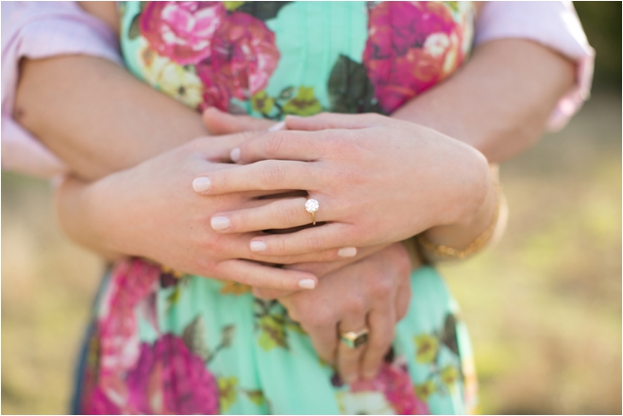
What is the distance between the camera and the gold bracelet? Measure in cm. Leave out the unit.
44.5

